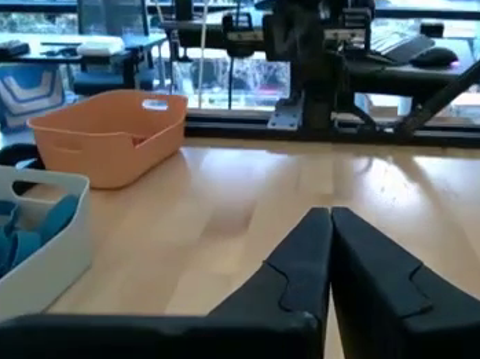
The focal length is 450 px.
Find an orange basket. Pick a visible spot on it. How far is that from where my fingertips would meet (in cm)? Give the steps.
Where the fingertips would meet: pixel (332, 227), depth ≈ 11.0 cm
Orange basket: pixel (105, 138), depth ≈ 52.1 cm
Ahead = object depth − fingertip depth = 52.1 − 11.0 = 41.1 cm
Right of the fingertips ≈ -22.8 cm
Down from the fingertips ≈ -3.2 cm
Distance = √(ahead² + right² + down²) = √(41.1² + (-22.8)² + (-3.2)²) = 47.1 cm
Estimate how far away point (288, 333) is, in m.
0.034
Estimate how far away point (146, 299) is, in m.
0.369
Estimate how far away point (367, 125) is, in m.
0.735
